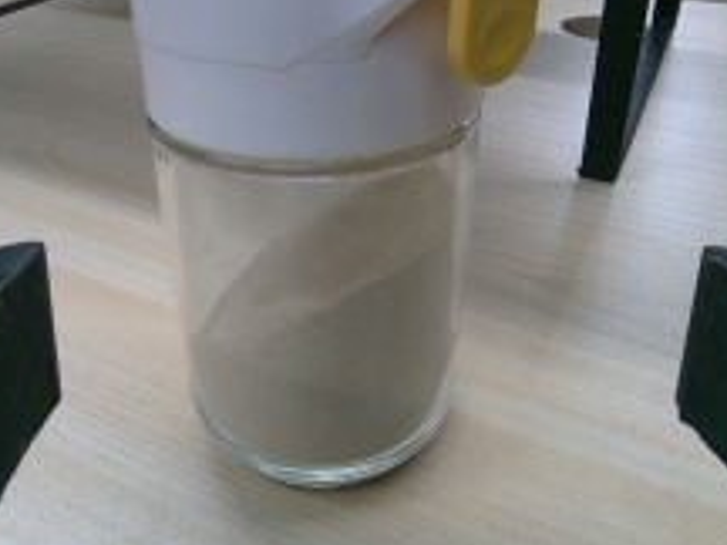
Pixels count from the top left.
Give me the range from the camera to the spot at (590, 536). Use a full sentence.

The spot at (590, 536) has a depth from the camera of 8.2 in.

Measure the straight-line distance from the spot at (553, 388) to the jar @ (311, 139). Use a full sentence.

The spot at (553, 388) and the jar @ (311, 139) sit about 5.7 in from each other.

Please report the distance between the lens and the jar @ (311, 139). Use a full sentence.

From where the picture was taken, the jar @ (311, 139) is about 5.9 in away.

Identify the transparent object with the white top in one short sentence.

It is a glass jar holding a pale, powdery or grainy substance.

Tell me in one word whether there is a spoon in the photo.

No

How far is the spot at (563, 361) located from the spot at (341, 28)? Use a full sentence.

The segment joining the spot at (563, 361) and the spot at (341, 28) has a length of 6.6 in.

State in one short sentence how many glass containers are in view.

There is one glass container.

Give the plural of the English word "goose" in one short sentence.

The plural of "goose" is "geese".

